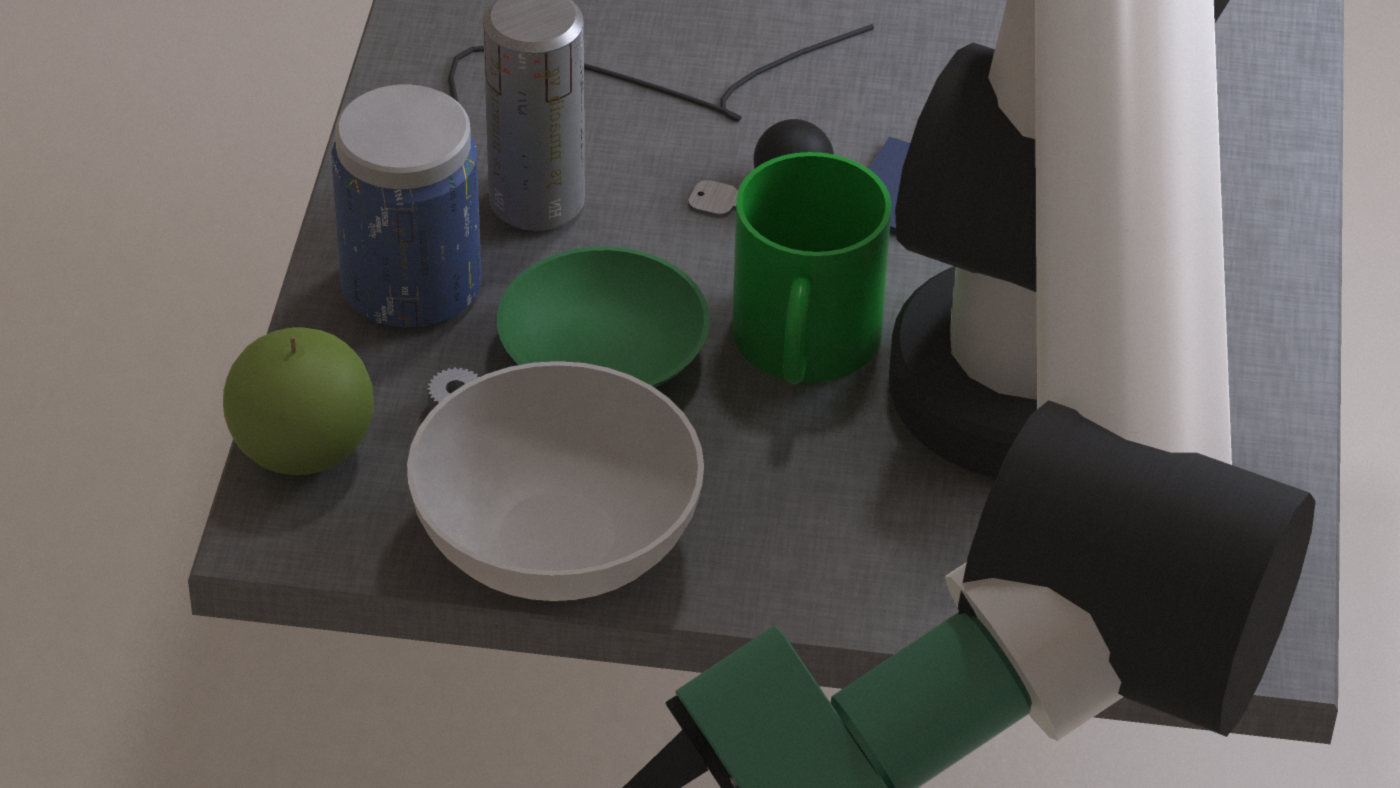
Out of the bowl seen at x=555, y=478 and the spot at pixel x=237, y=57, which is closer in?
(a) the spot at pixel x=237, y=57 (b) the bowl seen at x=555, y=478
b
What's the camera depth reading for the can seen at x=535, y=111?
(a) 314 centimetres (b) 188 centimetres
b
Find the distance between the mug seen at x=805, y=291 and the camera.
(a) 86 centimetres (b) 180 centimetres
b
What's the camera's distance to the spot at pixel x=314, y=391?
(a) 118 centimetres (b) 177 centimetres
b
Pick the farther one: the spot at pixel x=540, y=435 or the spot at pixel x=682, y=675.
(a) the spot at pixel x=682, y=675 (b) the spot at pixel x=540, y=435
a
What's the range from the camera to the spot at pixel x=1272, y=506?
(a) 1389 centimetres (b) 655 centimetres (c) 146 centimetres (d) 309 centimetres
c
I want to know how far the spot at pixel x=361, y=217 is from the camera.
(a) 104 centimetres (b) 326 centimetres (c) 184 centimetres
c
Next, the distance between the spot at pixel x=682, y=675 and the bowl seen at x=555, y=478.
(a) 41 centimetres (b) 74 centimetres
b
